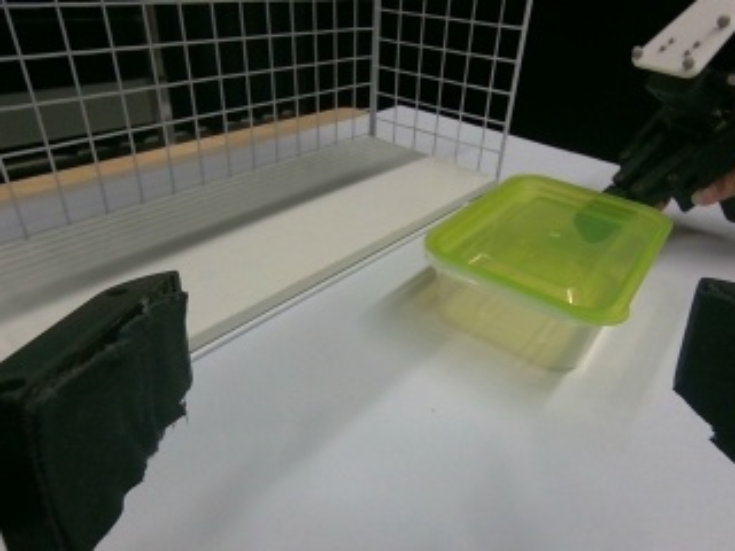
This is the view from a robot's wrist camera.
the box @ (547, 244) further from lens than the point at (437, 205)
no
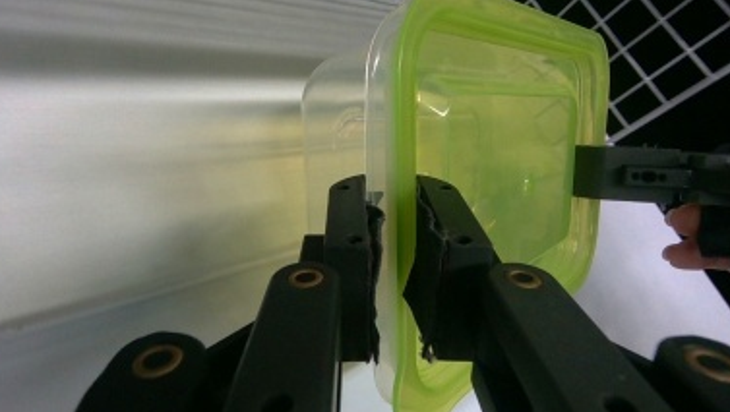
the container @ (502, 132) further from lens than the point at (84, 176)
yes
